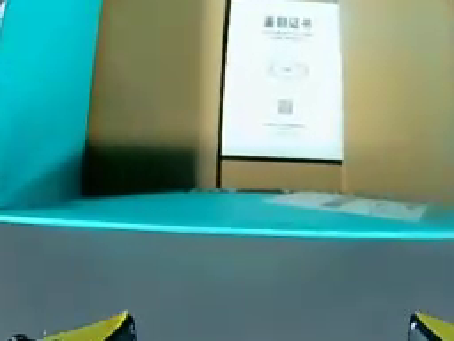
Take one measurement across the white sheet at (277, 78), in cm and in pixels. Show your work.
Physical span ≈ 11.2 cm
Edges: (224, 77), (341, 81)
Span in pixels = √((341 - 224)² + (81 - 77)²) = 117 px
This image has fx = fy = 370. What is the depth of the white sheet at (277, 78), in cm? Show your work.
Distance = focal length × physical span / span in pixels = 370 × 11.2 / 117 = 35.4 cm
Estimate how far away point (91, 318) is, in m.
0.35
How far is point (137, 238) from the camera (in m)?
0.35
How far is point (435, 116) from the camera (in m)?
0.34
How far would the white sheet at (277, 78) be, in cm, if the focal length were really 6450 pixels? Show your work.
Distance = focal length × physical span / span in pixels = 6450 × 11.2 / 117 = 617.4 cm
